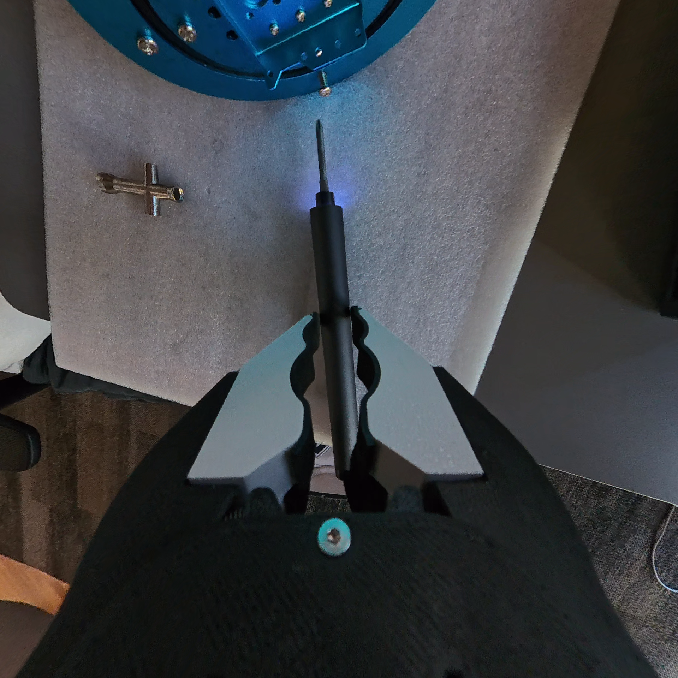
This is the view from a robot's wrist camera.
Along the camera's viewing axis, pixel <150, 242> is 0.171 metres out.
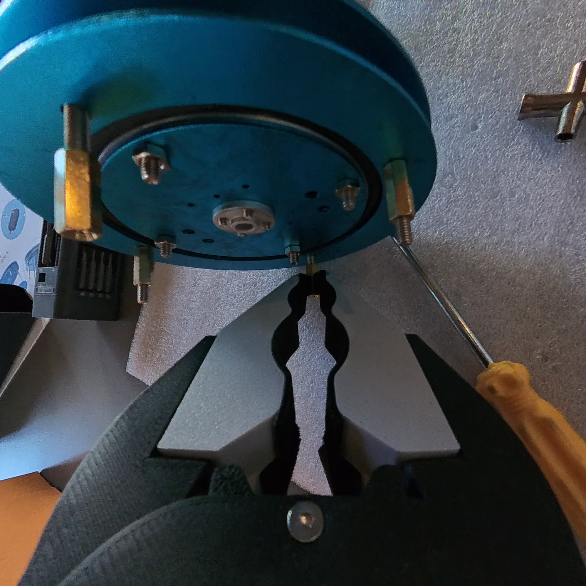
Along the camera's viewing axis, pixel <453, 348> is 0.119 metres out.
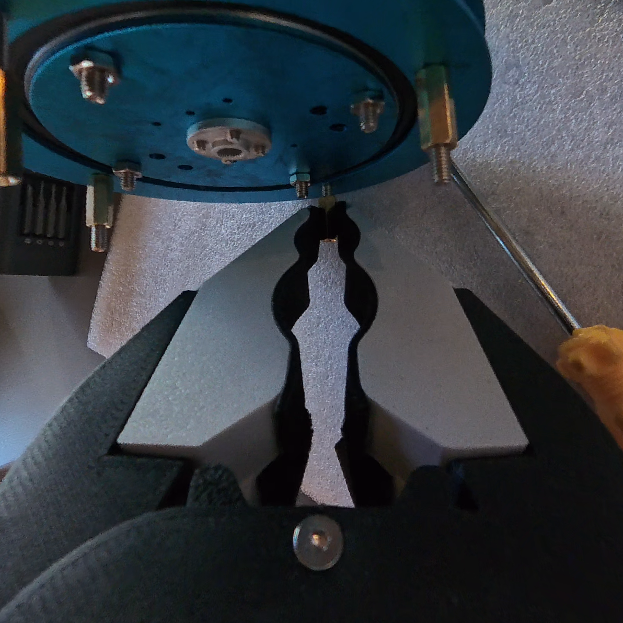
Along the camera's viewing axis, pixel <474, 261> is 0.125 metres out.
